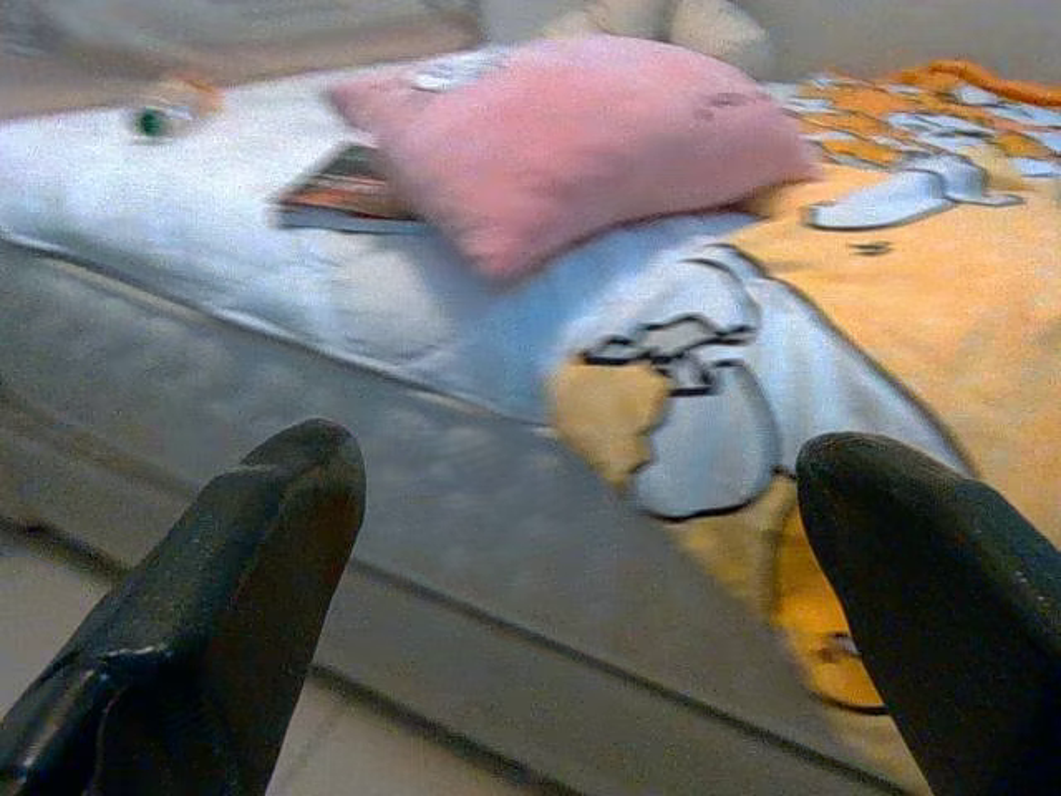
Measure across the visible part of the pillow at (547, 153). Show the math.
True span ~ 35.3 cm
Edges: (390, 186), (780, 106)
Span in pixels = sqrt((780 - 390)**2 + (186 - 106)**2) = 398 px
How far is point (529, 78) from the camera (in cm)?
50.5
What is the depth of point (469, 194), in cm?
45.9
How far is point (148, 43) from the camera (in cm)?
99.4
